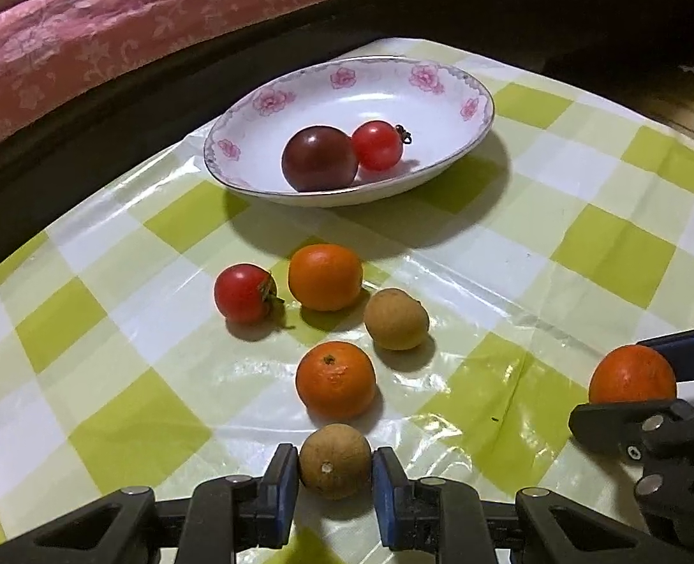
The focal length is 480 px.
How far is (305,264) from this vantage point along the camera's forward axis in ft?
0.681

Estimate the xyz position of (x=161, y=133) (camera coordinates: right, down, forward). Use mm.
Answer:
(-150, -126, 356)

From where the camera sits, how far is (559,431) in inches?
6.21

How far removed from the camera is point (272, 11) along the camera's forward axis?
37.1cm

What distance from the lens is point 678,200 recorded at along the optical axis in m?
0.229

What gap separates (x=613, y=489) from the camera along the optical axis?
0.137 m

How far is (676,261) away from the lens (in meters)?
0.200

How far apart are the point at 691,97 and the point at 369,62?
0.987 meters

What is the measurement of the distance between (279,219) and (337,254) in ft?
0.260

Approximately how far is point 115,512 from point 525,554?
85mm

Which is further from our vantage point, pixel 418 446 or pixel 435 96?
pixel 435 96

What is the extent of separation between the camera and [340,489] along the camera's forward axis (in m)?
0.138

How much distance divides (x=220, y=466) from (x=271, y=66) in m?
0.343

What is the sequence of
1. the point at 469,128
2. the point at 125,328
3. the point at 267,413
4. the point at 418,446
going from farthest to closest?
the point at 469,128, the point at 125,328, the point at 267,413, the point at 418,446

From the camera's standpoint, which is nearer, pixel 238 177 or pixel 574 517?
pixel 574 517

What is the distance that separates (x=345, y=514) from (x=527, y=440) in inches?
2.83

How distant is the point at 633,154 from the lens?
263mm

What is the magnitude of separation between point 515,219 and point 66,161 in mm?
321

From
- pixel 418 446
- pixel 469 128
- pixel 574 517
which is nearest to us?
pixel 574 517

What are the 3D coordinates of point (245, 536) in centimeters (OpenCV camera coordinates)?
(-2.3, 5.7, 9.4)

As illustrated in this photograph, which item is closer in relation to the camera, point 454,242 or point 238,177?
point 454,242

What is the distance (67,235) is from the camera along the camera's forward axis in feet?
0.986

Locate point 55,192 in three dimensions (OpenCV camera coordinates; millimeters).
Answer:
(-228, -78, 319)
